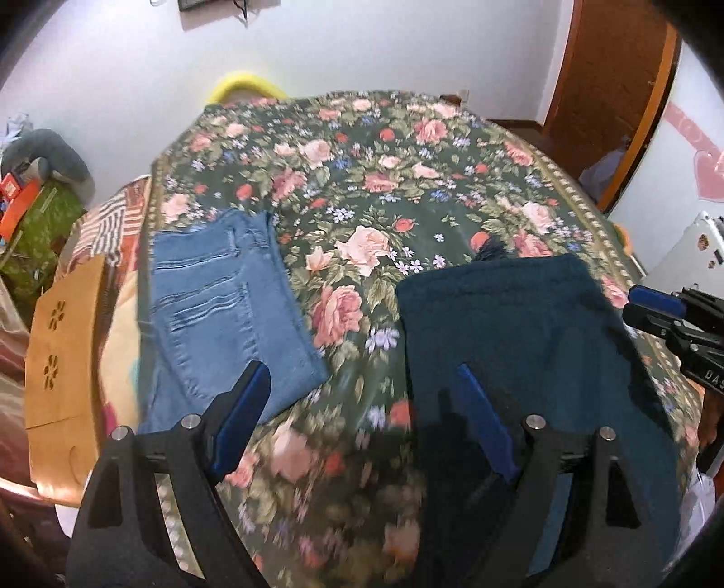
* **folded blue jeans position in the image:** (217,308)
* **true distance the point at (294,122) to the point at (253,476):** 21.5 in
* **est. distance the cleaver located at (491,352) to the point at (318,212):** not in frame
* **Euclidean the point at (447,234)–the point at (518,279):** 4.4 in
